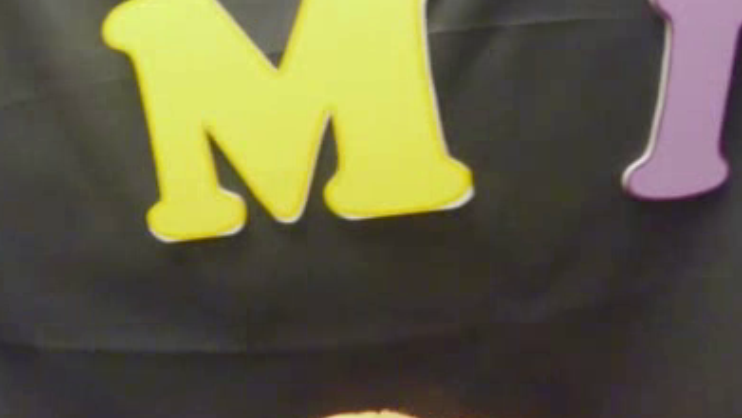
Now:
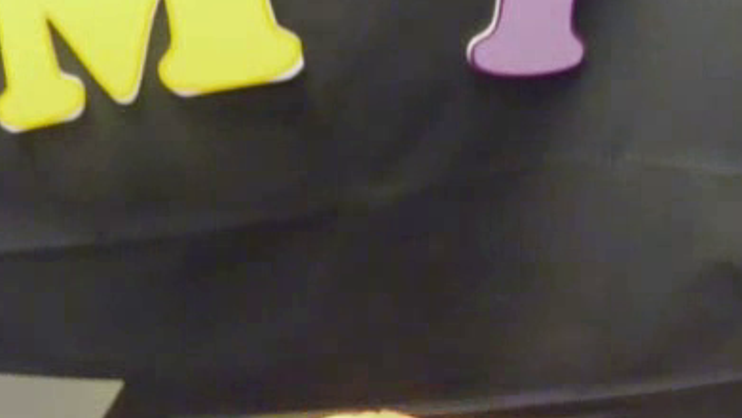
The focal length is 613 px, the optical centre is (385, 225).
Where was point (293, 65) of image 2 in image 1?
[462, 195]
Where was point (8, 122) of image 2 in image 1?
[160, 232]
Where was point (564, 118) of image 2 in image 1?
[706, 237]
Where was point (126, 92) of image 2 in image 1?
[289, 212]
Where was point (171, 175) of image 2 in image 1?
[326, 289]
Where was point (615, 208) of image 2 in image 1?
out of view
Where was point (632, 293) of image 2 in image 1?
out of view
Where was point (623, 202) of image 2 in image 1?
out of view
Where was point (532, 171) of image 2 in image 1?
[680, 290]
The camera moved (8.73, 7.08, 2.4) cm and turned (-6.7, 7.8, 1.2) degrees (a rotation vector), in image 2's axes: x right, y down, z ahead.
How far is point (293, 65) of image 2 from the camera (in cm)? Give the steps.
In image 1: (462, 195)
Lens distortion: too large to triangulate
Estimated depth ≈ 60.6 cm
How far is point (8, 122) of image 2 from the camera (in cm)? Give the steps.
In image 1: (160, 232)
Lens distortion: too large to triangulate
Estimated depth ≈ 61.1 cm
